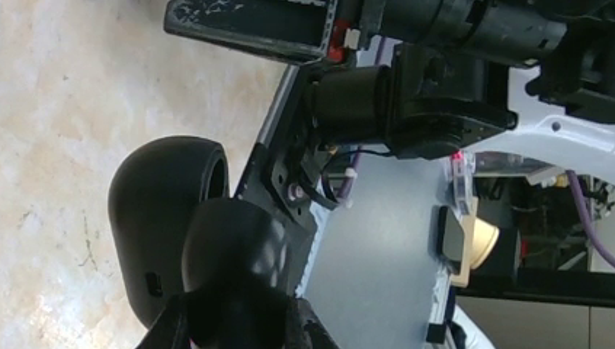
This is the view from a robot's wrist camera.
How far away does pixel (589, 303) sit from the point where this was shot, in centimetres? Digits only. 412.3
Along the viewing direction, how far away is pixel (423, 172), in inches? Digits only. 34.1
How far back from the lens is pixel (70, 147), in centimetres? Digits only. 29.5
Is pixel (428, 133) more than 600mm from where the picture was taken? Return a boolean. false
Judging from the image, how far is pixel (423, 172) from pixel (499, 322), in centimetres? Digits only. 384.3
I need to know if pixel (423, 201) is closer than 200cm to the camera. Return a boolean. true
